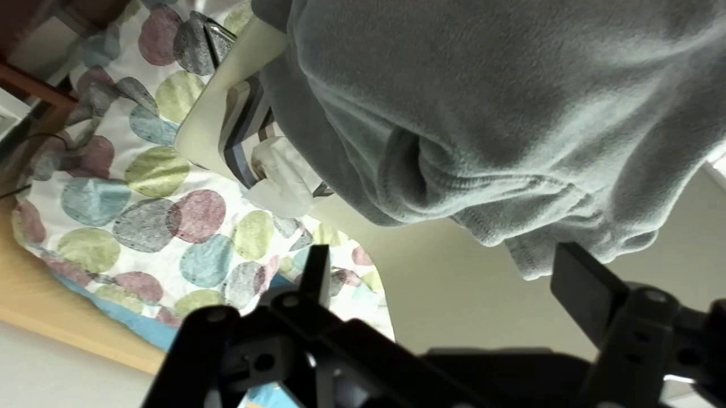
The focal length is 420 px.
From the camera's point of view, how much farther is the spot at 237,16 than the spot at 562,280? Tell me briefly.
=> About 70.4 centimeters.
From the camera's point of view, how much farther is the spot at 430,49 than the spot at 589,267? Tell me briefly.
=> About 3.4 centimeters.
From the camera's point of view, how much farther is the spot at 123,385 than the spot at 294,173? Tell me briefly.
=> About 69.1 centimeters.
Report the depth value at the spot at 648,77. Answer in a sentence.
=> It's roughly 16.8 centimeters from the lens.
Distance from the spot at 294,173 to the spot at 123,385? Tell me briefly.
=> roughly 103.9 centimeters
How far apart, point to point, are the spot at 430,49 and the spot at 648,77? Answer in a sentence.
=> It comes to 8.8 centimeters.
